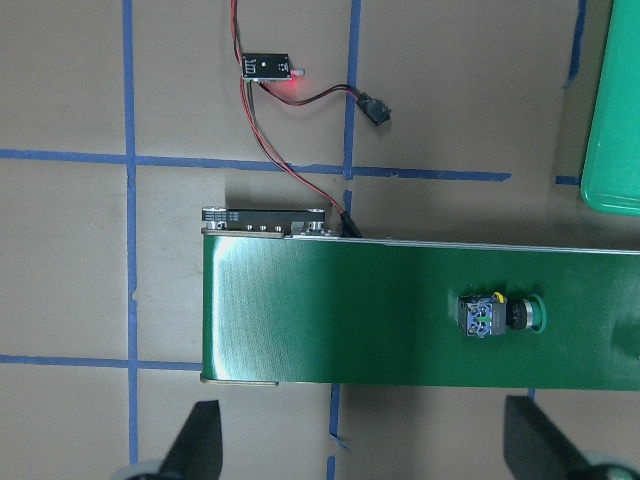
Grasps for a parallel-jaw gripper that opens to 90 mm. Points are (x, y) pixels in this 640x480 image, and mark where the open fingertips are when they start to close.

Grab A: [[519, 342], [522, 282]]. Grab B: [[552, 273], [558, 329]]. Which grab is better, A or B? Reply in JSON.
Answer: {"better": "A", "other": "misses"}

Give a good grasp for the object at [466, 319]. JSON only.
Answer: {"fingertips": [[493, 283], [500, 340]]}

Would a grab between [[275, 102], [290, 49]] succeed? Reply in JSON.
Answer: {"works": true}

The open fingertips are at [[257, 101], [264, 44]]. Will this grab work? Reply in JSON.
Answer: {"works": true}

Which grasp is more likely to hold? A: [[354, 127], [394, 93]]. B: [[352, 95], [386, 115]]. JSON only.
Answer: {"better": "A", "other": "slips"}

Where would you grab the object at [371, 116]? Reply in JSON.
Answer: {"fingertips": [[355, 118], [385, 92]]}

